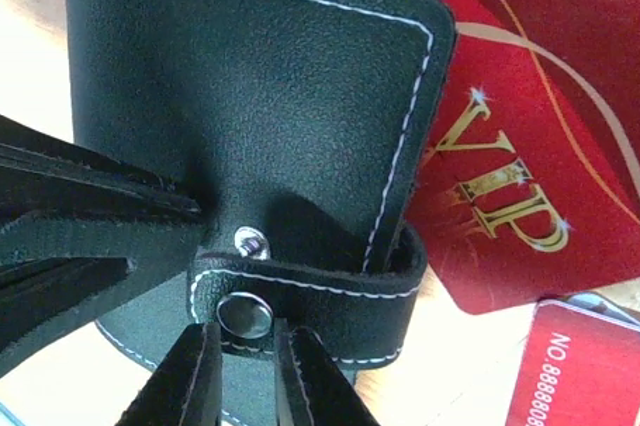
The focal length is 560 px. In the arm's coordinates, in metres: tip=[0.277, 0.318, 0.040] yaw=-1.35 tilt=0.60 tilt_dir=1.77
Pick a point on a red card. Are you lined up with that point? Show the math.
Red card: at (559, 189)
Where the gripper would land if it went straight down: (247, 352)
Gap right in the image ≈ 0.038 m
Gap up in the image ≈ 0.031 m
Image right, in the arm's axes = (cos(yaw), sin(yaw)) = (cos(-1.35), sin(-1.35)) = (0.219, -0.976)
Image up, in the arm's axes = (-sin(yaw), cos(yaw)) = (0.976, 0.219)
Move = gap right × image right + gap up × image up = 0.038 × (0.219, -0.976) + 0.031 × (0.976, 0.219) = (0.039, -0.030) m
New position = tip + move = (0.277, 0.318) + (0.039, -0.030) = (0.316, 0.288) m
Distance to move = √(0.039² + (-0.030)²) = 0.049 m
Lined up (within 0.02 m)? 0.049 ≥ 0.02, so no
